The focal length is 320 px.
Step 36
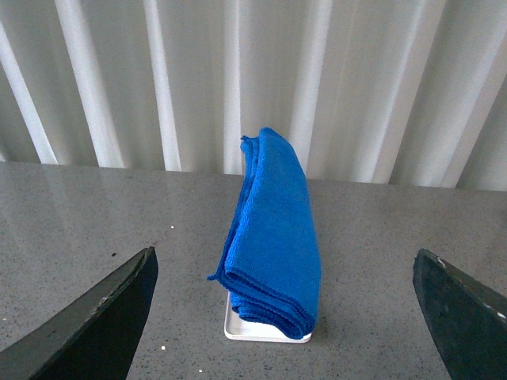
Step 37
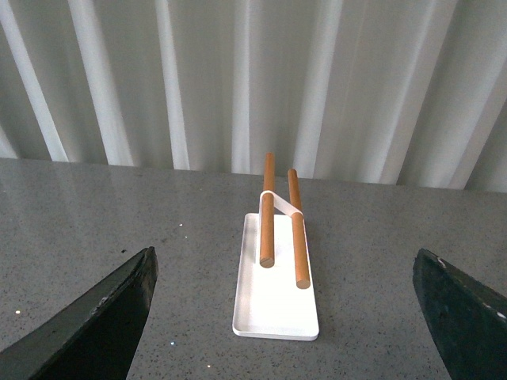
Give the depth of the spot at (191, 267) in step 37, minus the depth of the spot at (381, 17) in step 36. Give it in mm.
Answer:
-84 mm
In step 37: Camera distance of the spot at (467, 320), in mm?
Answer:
77 mm
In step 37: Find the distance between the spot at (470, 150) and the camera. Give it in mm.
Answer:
667 mm
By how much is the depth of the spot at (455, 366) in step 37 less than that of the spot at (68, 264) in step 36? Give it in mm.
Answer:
388 mm
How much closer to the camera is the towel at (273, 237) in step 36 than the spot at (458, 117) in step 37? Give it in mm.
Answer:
317 mm
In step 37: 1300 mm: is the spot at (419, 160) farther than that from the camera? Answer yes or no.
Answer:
No
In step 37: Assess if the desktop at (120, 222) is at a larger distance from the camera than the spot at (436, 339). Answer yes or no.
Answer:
Yes
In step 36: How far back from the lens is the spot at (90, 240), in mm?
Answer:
521 mm
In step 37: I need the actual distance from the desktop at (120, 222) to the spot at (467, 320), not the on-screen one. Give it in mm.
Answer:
567 mm
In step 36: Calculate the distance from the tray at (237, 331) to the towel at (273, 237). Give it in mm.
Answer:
144 mm
